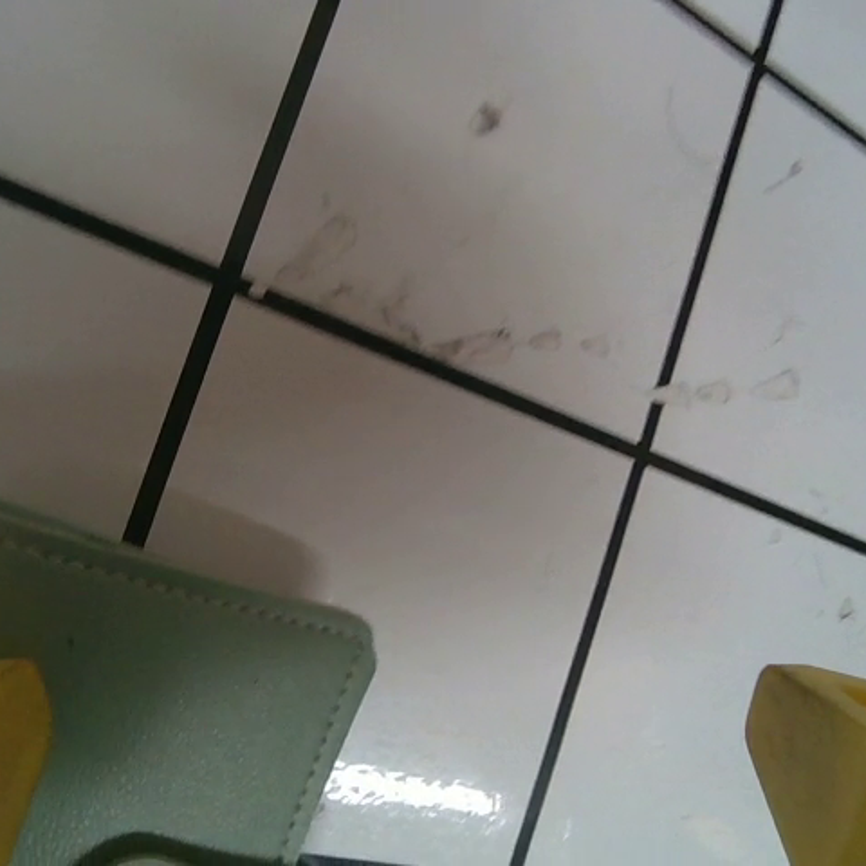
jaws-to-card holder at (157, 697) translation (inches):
left: 1.4, then down: 0.4, then forward: 0.4
